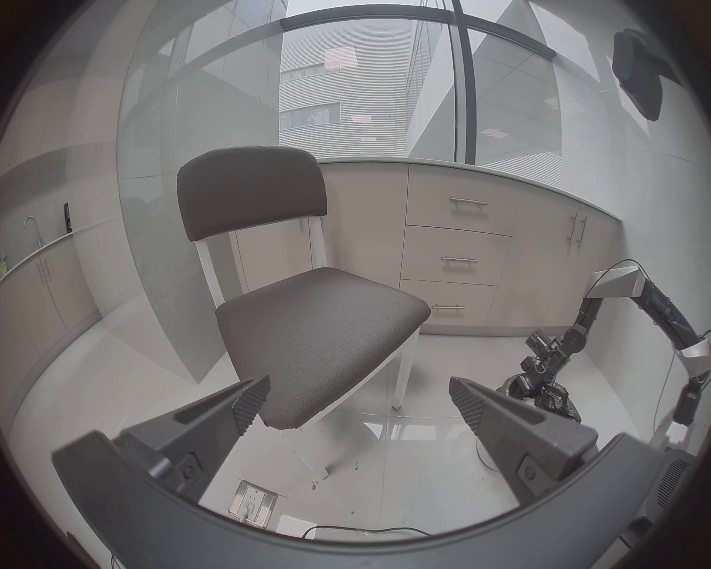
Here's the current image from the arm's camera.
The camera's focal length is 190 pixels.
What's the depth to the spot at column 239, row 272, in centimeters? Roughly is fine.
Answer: 87 centimeters, roughly.
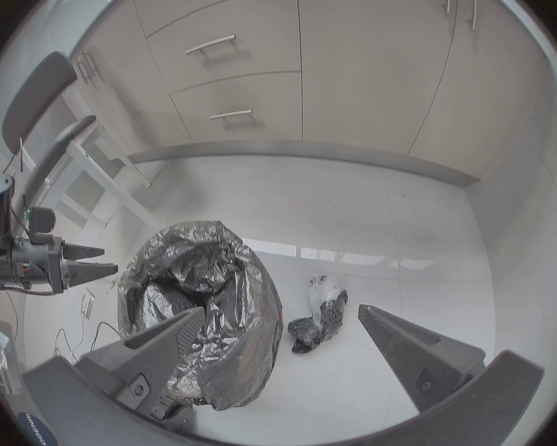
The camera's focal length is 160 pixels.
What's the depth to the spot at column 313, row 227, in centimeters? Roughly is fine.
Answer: 48 centimeters, roughly.
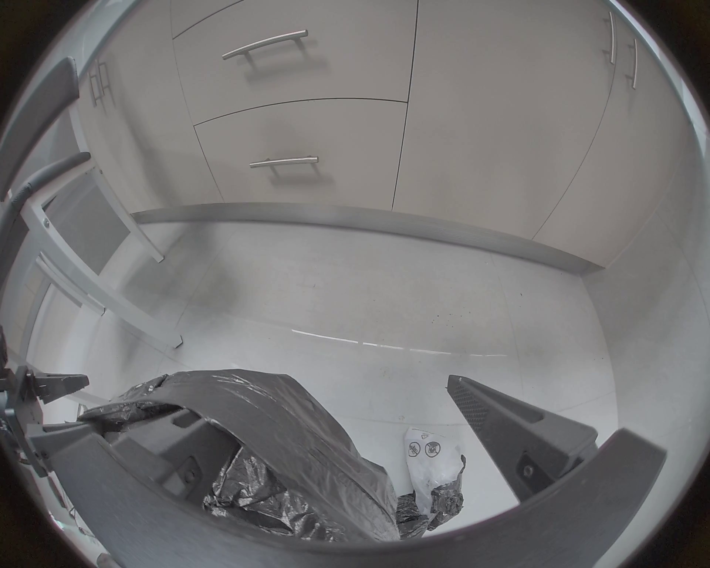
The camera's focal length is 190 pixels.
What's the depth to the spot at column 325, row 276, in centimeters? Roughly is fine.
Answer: 45 centimeters, roughly.
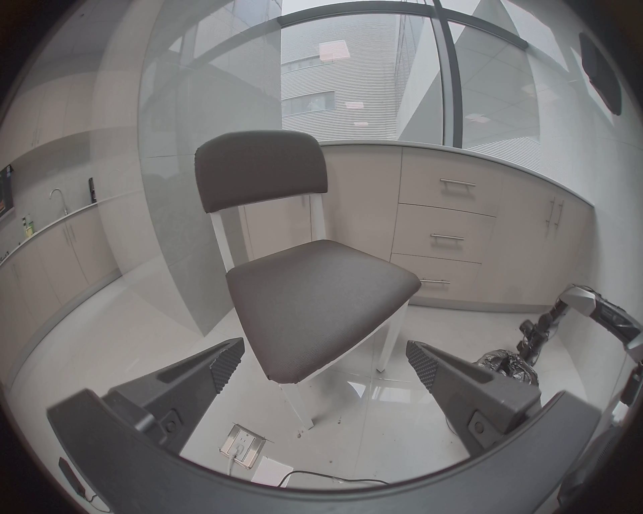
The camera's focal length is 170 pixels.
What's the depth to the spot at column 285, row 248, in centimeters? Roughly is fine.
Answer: 90 centimeters, roughly.
